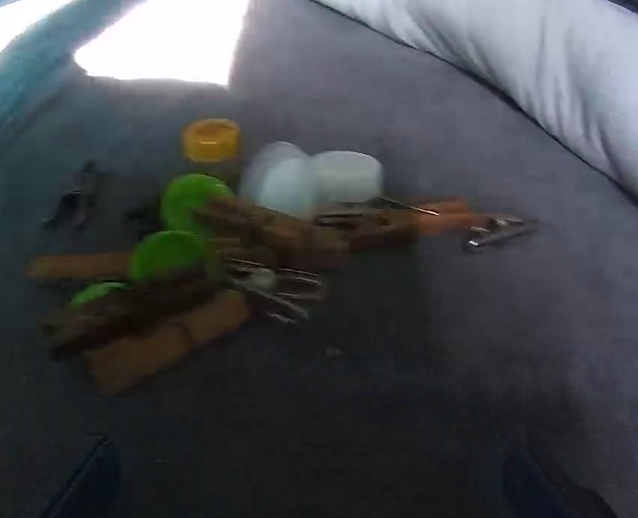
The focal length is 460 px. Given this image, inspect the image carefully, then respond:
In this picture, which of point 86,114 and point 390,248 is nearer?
point 390,248

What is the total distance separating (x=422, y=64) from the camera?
0.345 metres

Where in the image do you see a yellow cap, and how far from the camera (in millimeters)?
(209,139), 231 millimeters

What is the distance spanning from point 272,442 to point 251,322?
46mm

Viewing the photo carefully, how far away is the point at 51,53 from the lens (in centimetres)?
36.5

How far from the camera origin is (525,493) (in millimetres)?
86

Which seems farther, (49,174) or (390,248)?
(49,174)

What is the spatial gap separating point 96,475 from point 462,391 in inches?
4.46

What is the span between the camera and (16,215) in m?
0.200

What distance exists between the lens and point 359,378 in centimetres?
14.6

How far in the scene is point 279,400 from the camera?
13.9 cm

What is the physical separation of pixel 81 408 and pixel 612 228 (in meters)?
0.258

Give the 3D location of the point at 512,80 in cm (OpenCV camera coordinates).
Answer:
(13.1, -12.5, 28.0)

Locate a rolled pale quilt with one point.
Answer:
(610, 100)

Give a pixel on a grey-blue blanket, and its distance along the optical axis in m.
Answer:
[388,396], 0.141 m

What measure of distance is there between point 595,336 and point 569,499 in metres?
0.110

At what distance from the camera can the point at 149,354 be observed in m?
0.140

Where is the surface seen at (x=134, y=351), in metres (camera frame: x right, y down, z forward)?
(-0.060, 0.029, 0.139)

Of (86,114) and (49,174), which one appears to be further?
(86,114)

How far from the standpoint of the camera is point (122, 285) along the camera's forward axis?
0.504 feet
